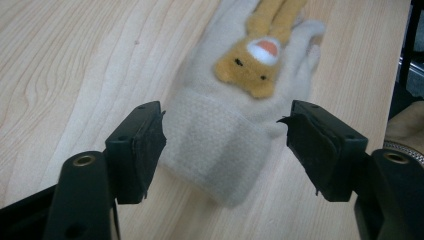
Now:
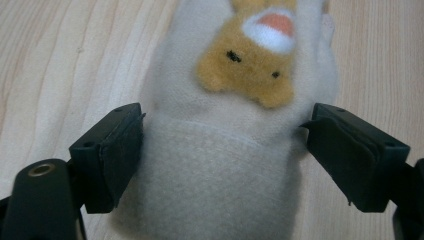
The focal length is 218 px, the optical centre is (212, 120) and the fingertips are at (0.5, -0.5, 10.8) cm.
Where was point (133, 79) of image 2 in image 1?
[170, 68]
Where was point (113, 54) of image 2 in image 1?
[159, 48]
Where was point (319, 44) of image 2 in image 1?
[301, 65]
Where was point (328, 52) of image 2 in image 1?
[307, 71]
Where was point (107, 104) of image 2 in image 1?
[150, 83]
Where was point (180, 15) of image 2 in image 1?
[210, 31]
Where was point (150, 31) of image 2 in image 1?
[187, 36]
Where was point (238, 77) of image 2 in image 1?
[240, 75]
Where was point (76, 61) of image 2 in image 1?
[133, 50]
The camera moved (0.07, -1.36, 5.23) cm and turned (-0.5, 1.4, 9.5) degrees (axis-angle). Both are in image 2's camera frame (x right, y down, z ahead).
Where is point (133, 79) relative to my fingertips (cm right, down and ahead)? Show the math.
In image 1: (170, 68)
Lens distortion: small
Without the rotation = (170, 68) rotated by (0.5, -1.4, -9.5) degrees = (156, 74)
Disparity in x = 156 - 133 = 23 px
Pixels from centre = 156 - 212 = -56 px
Depth = (focal length * move right - pixels from centre * move ahead) / disparity = (218 * 0.07 - (-56) * 5.23) / 23 = (15.26 - (-292.88)) / 23 = 308.14 / 23 = 13.4 cm
Right of the camera = (x - centre x) * depth / focal length = (133 - 212) * 13.4 / 218 = -4.9 cm
Down from the camera = (y - centre y) * depth / focal length = (79 - 120) * 13.4 / 218 = -2.5 cm
From the fingertips = (right, down, depth) - fingertips = (-4.9, -2.5, 13.4) - (0.5, -0.5, 10.8) = (-5.4, -2.0, 2.6) cm
Would closing now pinch that exact spot? no
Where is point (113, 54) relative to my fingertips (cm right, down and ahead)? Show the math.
In image 1: (159, 48)
Lens distortion: small
Without the rotation = (159, 48) rotated by (0.5, -1.4, -9.5) degrees = (142, 56)
Disparity in x = 142 - 113 = 29 px
Pixels from centre = 142 - 212 = -70 px
Depth = (focal length * move right - pixels from centre * move ahead) / disparity = (218 * 0.07 - (-70) * 5.23) / 29 = (15.26 - (-366.1)) / 29 = 381.36 / 29 = 13.2 cm
Right of the camera = (x - centre x) * depth / focal length = (113 - 212) * 13.2 / 218 = -6.0 cm
Down from the camera = (y - centre y) * depth / focal length = (54 - 120) * 13.2 / 218 = -4.0 cm
From the fingertips = (right, down, depth) - fingertips = (-6.0, -4.0, 13.2) - (0.5, -0.5, 10.8) = (-6.5, -3.5, 2.4) cm
Would closing now pinch that exact spot? no
